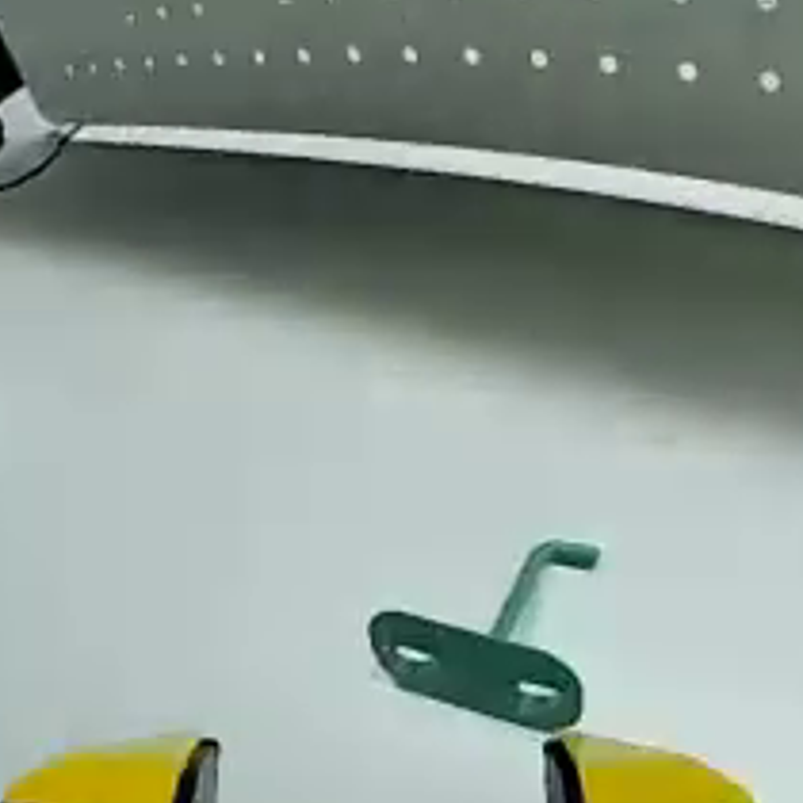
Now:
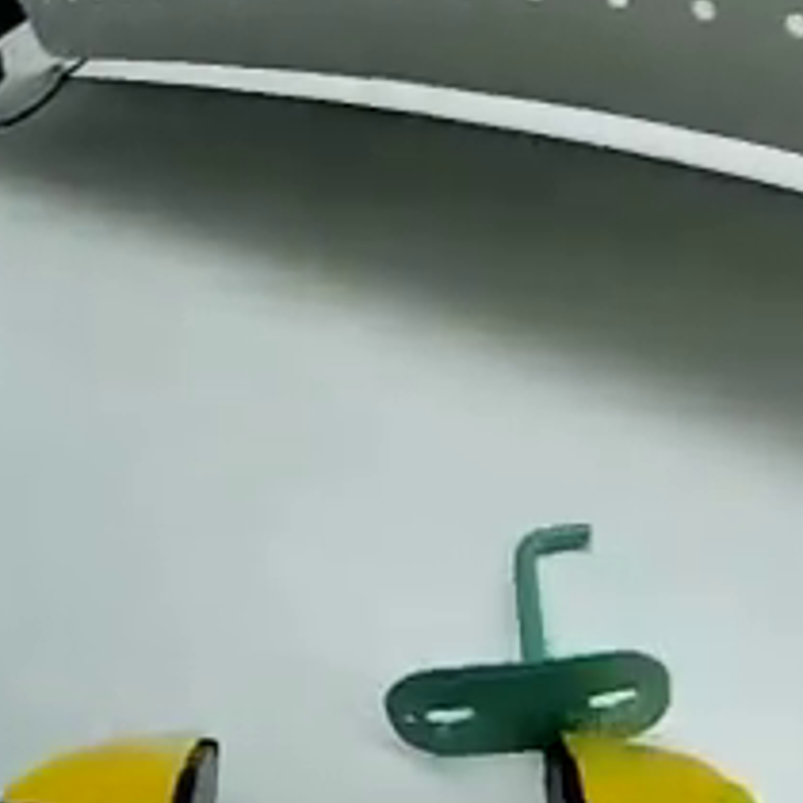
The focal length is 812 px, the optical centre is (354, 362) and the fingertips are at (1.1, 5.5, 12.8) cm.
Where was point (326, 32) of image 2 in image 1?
[315, 97]
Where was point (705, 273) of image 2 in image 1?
[675, 293]
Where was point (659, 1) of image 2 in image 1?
[639, 64]
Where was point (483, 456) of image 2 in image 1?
[475, 471]
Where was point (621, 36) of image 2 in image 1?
[597, 94]
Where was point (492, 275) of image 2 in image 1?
[481, 303]
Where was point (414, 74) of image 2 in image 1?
[402, 133]
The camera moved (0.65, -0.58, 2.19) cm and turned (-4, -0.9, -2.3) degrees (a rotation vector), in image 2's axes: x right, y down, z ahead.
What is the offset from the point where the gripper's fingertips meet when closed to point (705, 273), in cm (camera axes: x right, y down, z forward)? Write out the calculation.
In image 1: (675, 293)
Lens distortion: too large to triangulate
Estimated depth ≈ 18.5 cm
Right of the camera ≈ 8.6 cm
Down from the camera ≈ -2.2 cm
From the fingertips = (right, down, depth) - fingertips = (8.6, -2.2, 18.5) - (1.1, 5.5, 12.8) = (7.5, -7.7, 5.7) cm
Is that point where the fingertips would close? no
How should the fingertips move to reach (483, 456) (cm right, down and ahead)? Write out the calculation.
In image 1: (475, 471)
Lens distortion: small
Corrected for the turn = (475, 471) rotated by (4, 0.9, 2.3) degrees = (484, 419)
Disparity in y = 419 - 456 = -37 px
Pixels from centre = 419 - 362 = 57 px
Depth = (focal length · move down - pixels from centre · move ahead) / disparity = (812 · (-0.58) - 57 · 2.19) / (-37) = (-470.96 - 124.83) / (-37) = -595.79 / (-37) = 16.1 cm
Right of the camera = (x - centre x) · depth / focal length = (483 - 354) · 16.1 / 812 = 2.6 cm
Down from the camera = (y - centre y) · depth / focal length = (456 - 362) · 16.1 / 812 = 1.9 cm
From the fingertips = (right, down, depth) - fingertips = (2.6, 1.9, 16.1) - (1.1, 5.5, 12.8) = (1.5, -3.6, 3.3) cm
Is that point where the fingertips would close? no
